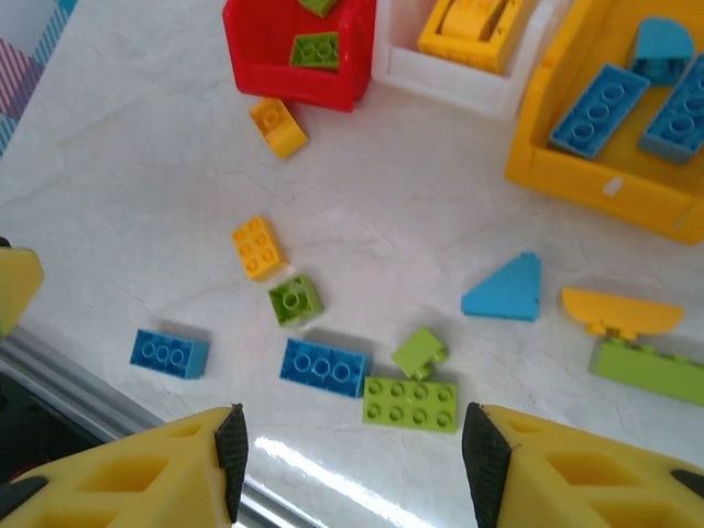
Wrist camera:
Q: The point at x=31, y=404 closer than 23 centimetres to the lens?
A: No.
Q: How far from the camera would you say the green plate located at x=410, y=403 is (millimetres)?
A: Approx. 293 millimetres.
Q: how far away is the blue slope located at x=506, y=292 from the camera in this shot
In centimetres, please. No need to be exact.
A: Approx. 28 centimetres.
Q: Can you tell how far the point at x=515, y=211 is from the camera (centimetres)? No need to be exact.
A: Approx. 32 centimetres.
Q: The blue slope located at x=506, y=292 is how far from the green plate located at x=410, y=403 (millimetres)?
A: Approx. 98 millimetres.
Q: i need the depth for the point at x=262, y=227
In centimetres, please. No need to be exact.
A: Approx. 36 centimetres.
